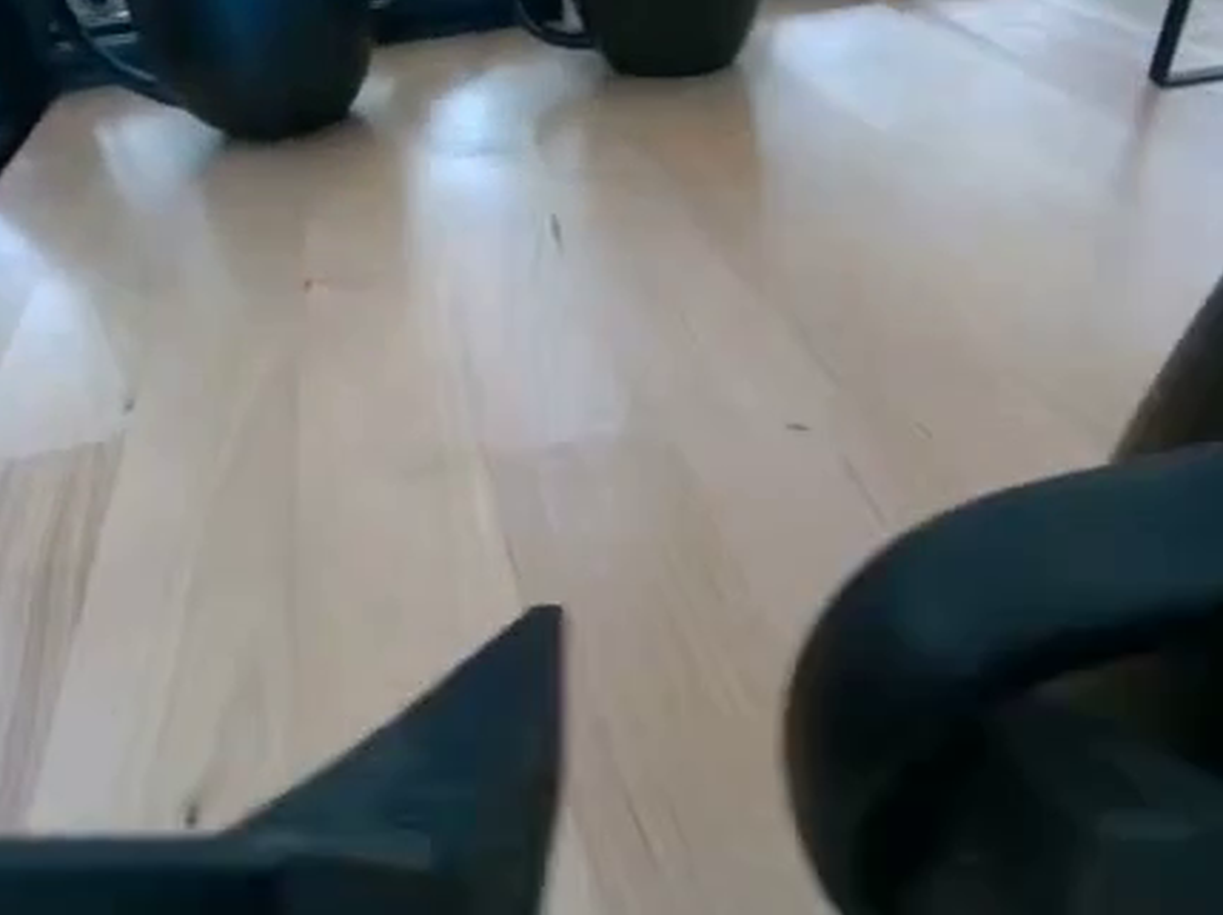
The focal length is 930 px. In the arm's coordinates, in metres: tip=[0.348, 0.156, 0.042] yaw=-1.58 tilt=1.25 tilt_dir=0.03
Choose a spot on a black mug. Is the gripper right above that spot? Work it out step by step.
Black mug: pixel (665, 29)
Going straight down, the gripper lands at: (720, 900)
Gap right in the image ~ 0.013 m, ignoring height (the point only appears left of the landing spot because of the viewpoint)
Gap up in the image ~ 0.399 m
Image right, in the arm's axes = (cos(yaw), sin(yaw)) = (cos(-1.58), sin(-1.58)) = (-0.009, -1.000)
Image up, in the arm's axes = (-sin(yaw), cos(yaw)) = (1.000, -0.009)
Move = gap right * image right + gap up * image up = 0.013 * (-0.009, -1.000) + 0.399 * (1.000, -0.009) = (0.399, -0.017) m
New position = tip + move = (0.348, 0.156) + (0.399, -0.017) = (0.747, 0.139) m
Distance to move = sqrt(0.399**2 + (-0.017)**2) = 0.399 m
Lined up (within 0.02 m)? 0.399 >= 0.02, so no
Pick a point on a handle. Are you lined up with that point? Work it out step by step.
Handle: pixel (1136, 554)
Going straight down, the gripper lands at: (720, 900)
Gap right in the image ~ 0.030 m
Gap up in the image ~ -0.026 m, ignoring height (the point only appears above the landing spot because of the viewpoint)
Image right, in the arm's axes = (cos(yaw), sin(yaw)) = (cos(-1.58), sin(-1.58)) = (-0.009, -1.000)
Image up, in the arm's axes = (-sin(yaw), cos(yaw)) = (1.000, -0.009)
Move = gap right * image right + gap up * image up = 0.030 * (-0.009, -1.000) + (-0.026) * (1.000, -0.009) = (-0.026, -0.030) m
New position = tip + move = (0.348, 0.156) + (-0.026, -0.030) = (0.322, 0.126) m
Distance to move = sqrt((-0.026)**2 + (-0.030)**2) = 0.040 m
Lined up (within 0.02 m)? 0.040 >= 0.02, so no
